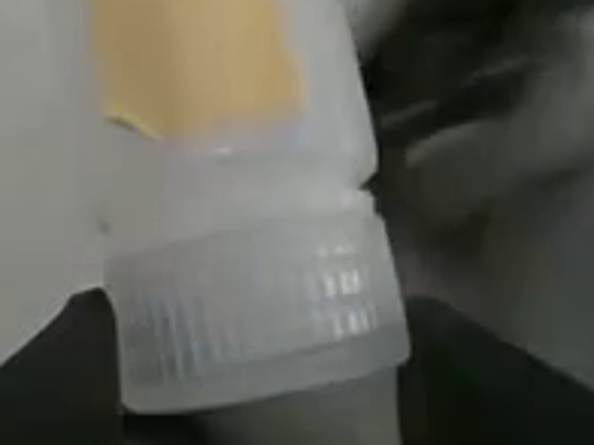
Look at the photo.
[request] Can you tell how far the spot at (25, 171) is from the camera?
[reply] About 0.261 meters from the camera.
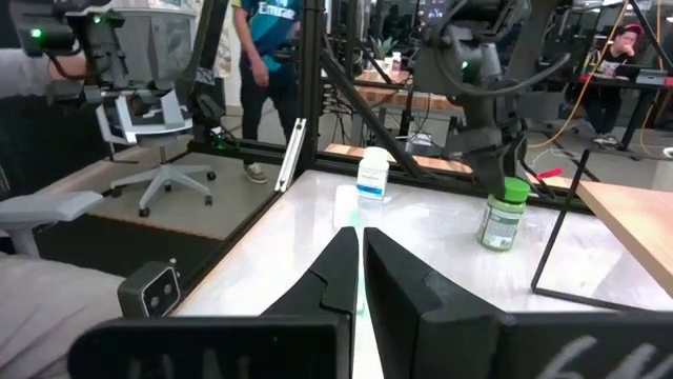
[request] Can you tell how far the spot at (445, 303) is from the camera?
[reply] About 0.062 meters from the camera.
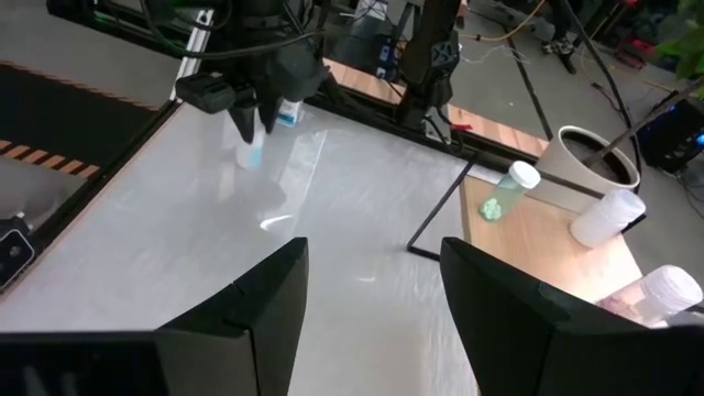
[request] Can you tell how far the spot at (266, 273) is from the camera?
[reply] About 0.080 meters from the camera.
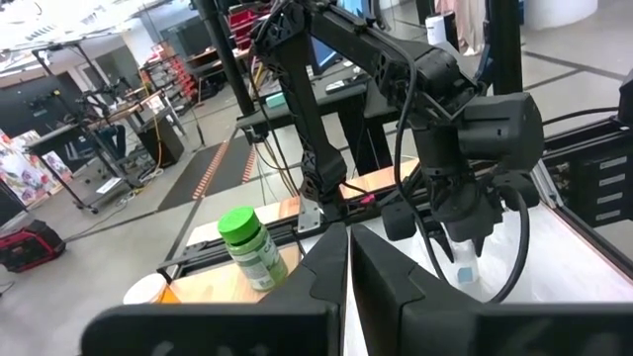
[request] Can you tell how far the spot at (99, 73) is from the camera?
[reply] About 4.263 meters from the camera.
